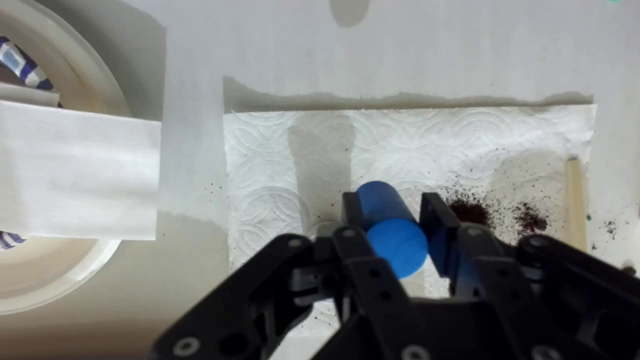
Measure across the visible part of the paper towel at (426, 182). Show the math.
Physical size ~ 25.9 cm
Edge pixels: (228, 191), (564, 177)
Size in pixels = sqrt((564 - 228)**2 + (191 - 177)**2) = 336 px
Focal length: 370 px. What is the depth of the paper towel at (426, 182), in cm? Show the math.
Depth = focal length * physical size / size in pixels = 370 * 25.9 / 336 = 28.5 cm
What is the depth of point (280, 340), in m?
0.112
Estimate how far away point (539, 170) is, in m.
0.286
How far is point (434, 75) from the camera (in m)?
0.270
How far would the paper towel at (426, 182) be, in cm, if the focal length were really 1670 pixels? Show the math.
Depth = focal length * physical size / size in pixels = 1670 * 25.9 / 336 = 128.7 cm
